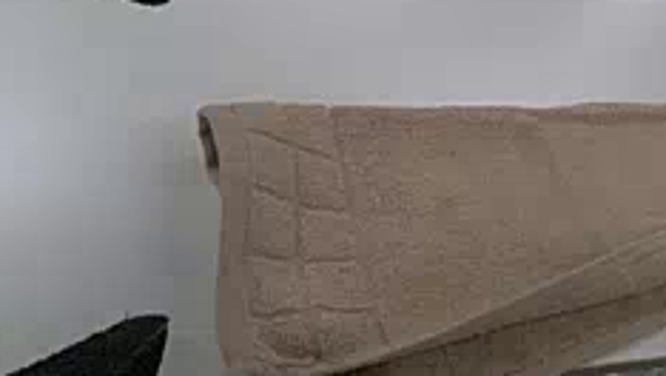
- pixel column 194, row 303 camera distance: 10.3 in
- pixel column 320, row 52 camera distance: 15.5 in
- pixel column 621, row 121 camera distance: 17.0 in
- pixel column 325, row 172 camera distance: 12.4 in
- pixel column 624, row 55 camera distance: 20.4 in
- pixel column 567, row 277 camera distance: 12.2 in
